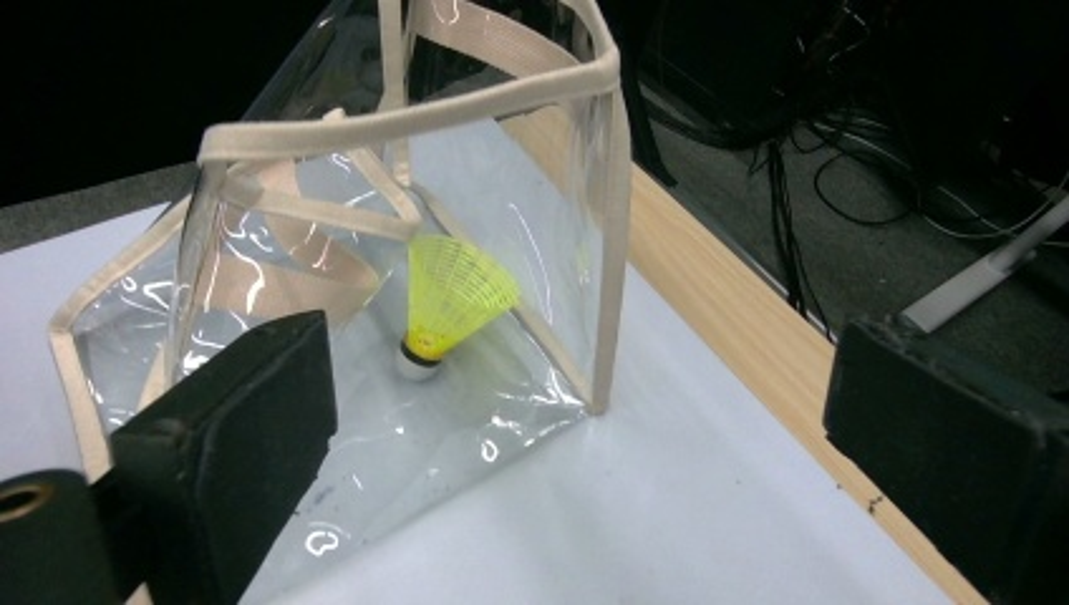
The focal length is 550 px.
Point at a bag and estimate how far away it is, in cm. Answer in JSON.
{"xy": [442, 185], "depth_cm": 42.6}
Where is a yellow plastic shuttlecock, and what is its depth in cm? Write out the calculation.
Position in the image: (462, 286)
Edge pixels: (409, 305), (499, 314)
Apparent size = sqrt((499 - 409)^2 + (314 - 305)^2) = 90 px
Actual size ≈ 4.9 cm
Distance = focal length * actual size / apparent size = 550 * 4.9 / 90 = 29.9 cm
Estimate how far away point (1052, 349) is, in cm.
120.6
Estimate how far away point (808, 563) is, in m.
0.286
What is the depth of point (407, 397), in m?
0.320
